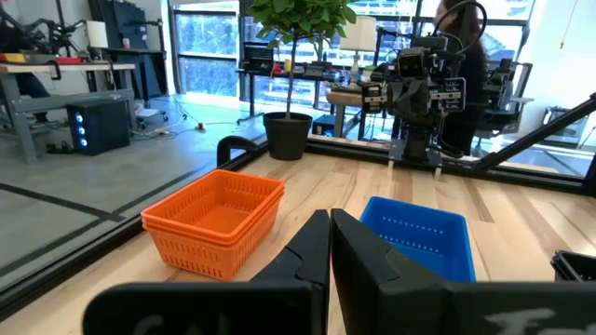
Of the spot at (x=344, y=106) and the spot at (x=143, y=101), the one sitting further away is the spot at (x=143, y=101).
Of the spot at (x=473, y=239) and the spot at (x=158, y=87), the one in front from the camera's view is the spot at (x=473, y=239).
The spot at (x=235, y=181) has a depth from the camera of 45 centimeters.
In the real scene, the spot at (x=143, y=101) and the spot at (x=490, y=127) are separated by 445 centimeters, point to point.
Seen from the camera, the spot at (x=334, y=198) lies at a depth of 55 centimeters.
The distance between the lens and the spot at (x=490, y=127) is 294 centimeters.
